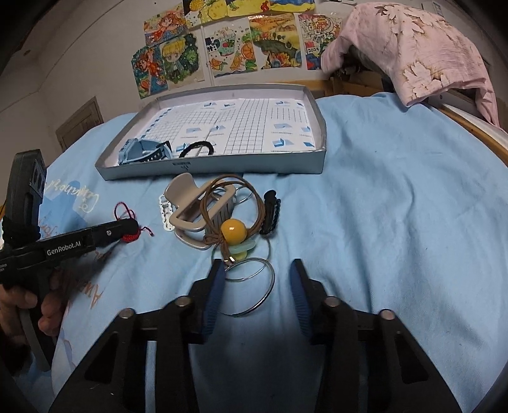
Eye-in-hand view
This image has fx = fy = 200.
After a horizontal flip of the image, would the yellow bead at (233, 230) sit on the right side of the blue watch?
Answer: no
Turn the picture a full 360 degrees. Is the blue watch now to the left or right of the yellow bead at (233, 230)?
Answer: left
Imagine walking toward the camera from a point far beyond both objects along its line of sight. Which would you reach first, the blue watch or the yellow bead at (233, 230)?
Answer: the blue watch
